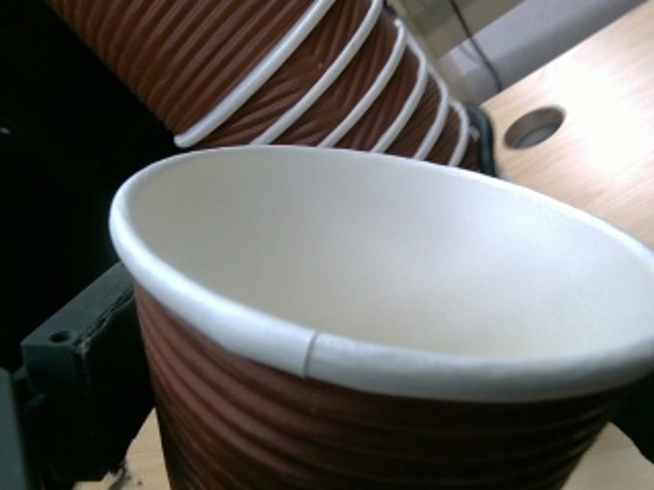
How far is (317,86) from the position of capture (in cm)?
12.9

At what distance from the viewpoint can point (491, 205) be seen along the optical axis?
10.5 centimetres

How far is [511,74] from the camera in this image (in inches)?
62.05

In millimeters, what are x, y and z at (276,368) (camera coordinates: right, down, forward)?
(-5, 13, 47)

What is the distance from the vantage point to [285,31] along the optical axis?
0.126 meters

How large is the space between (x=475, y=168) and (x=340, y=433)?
0.135m

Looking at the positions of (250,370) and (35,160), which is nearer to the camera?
(250,370)

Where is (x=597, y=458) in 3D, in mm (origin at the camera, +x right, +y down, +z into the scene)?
(117, 92, 189)

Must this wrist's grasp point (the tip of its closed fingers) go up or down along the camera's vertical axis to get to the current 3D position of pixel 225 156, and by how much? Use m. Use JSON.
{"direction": "up", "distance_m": 0.025}

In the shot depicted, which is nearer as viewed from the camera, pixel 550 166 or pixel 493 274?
pixel 493 274

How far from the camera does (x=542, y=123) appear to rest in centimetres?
35.9

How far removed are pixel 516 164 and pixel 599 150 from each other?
0.060m

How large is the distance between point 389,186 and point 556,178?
9.66 inches

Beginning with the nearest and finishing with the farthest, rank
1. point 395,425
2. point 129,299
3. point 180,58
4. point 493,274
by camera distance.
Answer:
1. point 395,425
2. point 129,299
3. point 493,274
4. point 180,58

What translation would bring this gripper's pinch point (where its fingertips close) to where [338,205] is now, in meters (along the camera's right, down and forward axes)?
(-0.007, -0.016, -0.002)

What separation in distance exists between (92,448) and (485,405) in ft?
0.192

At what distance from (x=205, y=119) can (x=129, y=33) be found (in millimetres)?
33

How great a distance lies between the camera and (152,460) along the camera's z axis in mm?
415

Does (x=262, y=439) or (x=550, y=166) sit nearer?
(x=262, y=439)

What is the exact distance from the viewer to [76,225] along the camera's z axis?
1.290m

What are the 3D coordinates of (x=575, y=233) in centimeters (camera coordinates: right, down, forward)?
(5.1, -0.2, 9.0)

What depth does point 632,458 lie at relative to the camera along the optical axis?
0.181 metres

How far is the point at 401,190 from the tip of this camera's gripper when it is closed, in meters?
0.022

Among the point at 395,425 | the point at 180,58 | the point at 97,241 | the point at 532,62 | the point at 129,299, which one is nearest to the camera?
the point at 395,425

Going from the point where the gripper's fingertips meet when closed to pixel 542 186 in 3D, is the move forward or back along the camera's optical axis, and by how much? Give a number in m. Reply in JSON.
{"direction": "forward", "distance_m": 0.201}

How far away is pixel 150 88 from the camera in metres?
0.142

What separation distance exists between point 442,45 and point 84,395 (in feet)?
5.089
